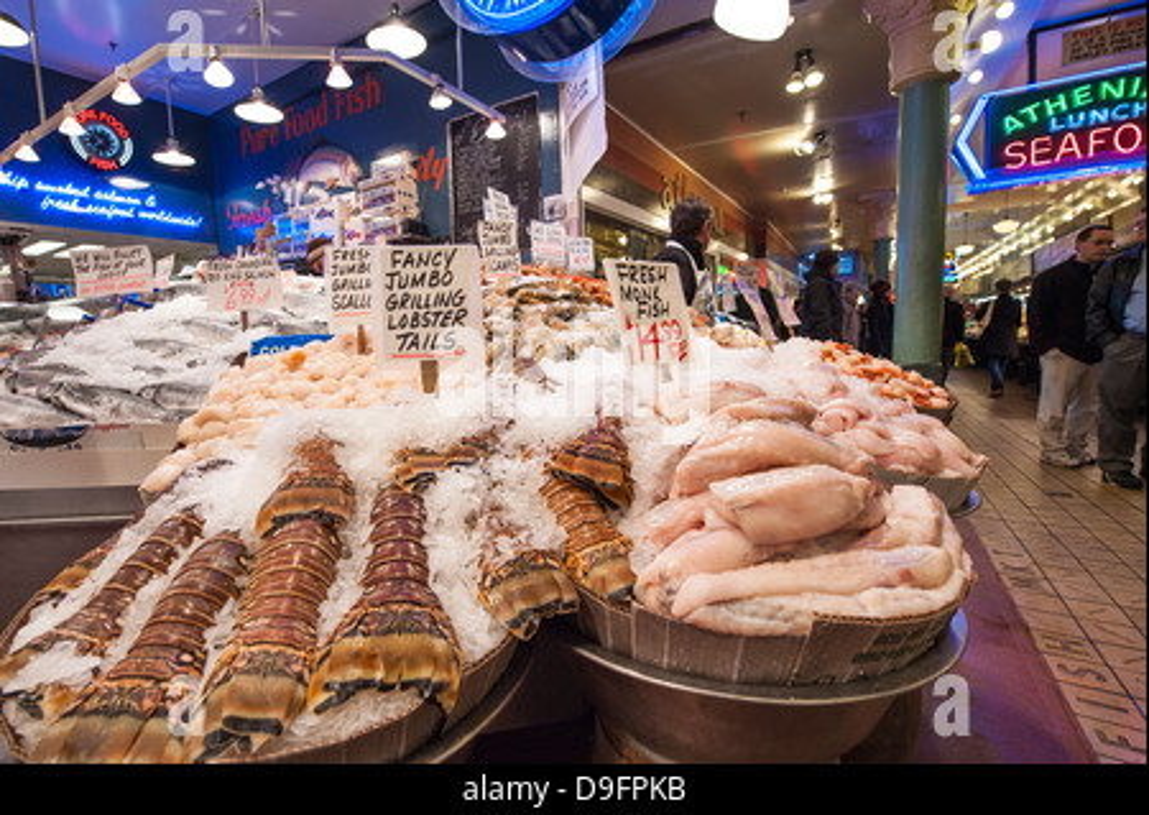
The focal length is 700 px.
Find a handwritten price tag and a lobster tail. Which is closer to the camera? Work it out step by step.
Handwritten price tag: at (649, 310), depth ≈ 135.7 cm
Lobster tail: at (391, 619), depth ≈ 73.1 cm
Compare the depths: 73.1 < 135.7
Closer to the camera: lobster tail
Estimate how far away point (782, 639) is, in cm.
73.2
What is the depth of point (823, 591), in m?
0.76
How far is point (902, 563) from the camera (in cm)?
78.9
